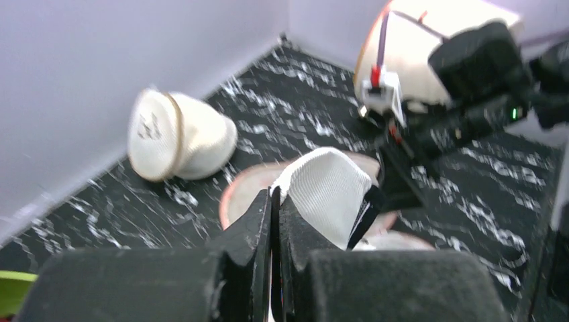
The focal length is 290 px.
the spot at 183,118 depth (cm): 47.7
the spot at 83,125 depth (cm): 52.4
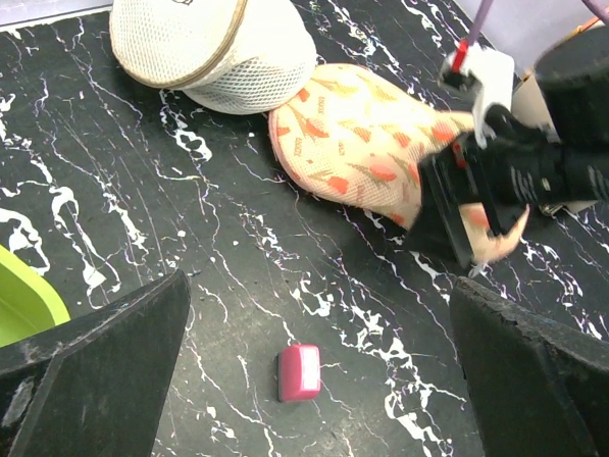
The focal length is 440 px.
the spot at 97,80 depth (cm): 43.5
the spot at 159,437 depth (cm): 32.9
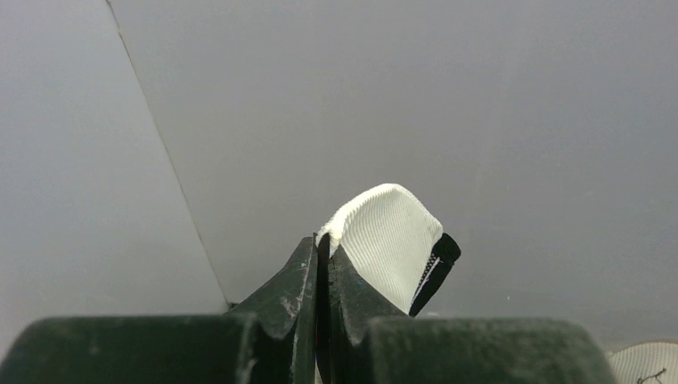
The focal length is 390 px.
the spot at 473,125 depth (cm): 40.9
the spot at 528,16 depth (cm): 33.5
